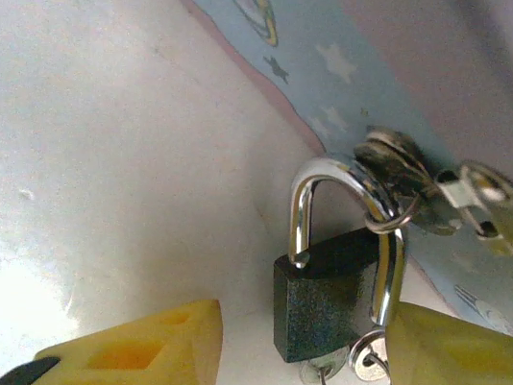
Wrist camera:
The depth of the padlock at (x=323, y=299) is 0.088 metres.
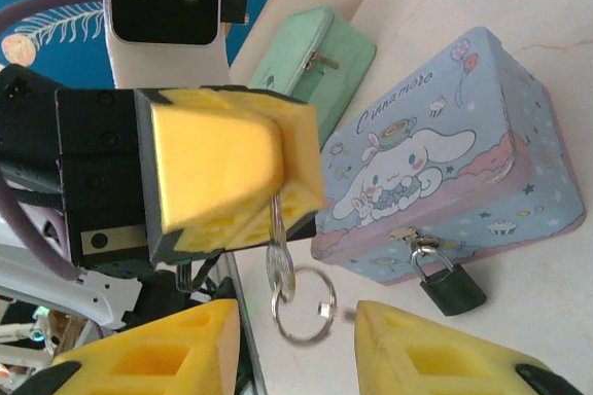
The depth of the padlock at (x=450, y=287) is 0.261 metres.
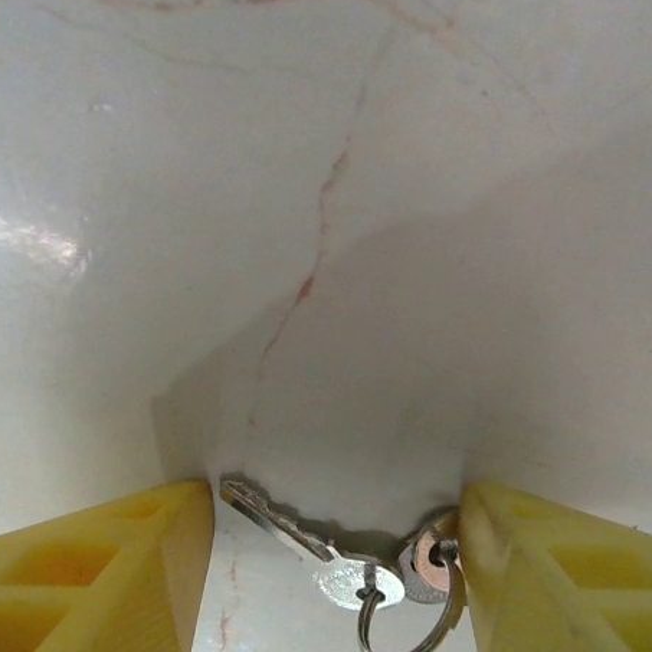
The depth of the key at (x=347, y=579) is 0.099 metres.
